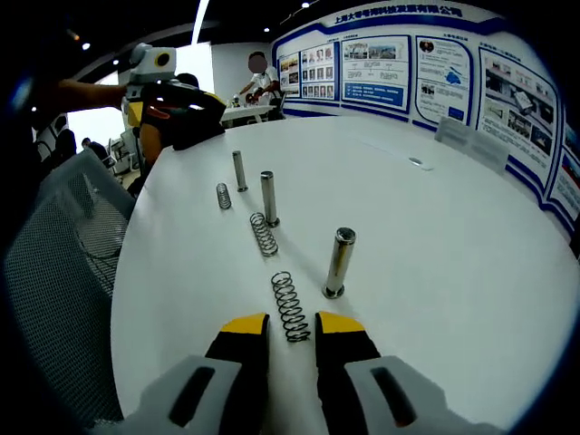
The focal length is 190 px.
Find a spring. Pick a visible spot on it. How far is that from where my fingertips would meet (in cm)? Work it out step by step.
Where the fingertips would meet: at (298, 311), depth: about 12.5 cm
Spring: at (290, 304), depth: about 12.9 cm
Forward = object depth - fingertip depth = 12.9 - 12.5 = 0.4 cm
Right of the fingertips: about -0.6 cm
Down from the fingertips: about -0.5 cm
Distance = sqrt(forward^2 + right^2 + down^2) = sqrt(0.4^2 + (-0.6)^2 + (-0.5)^2) = 0.9 cm
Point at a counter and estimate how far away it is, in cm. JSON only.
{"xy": [435, 272], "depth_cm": 13.9}
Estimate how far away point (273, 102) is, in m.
2.211
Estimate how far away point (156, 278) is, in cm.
14.2
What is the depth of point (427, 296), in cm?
12.1
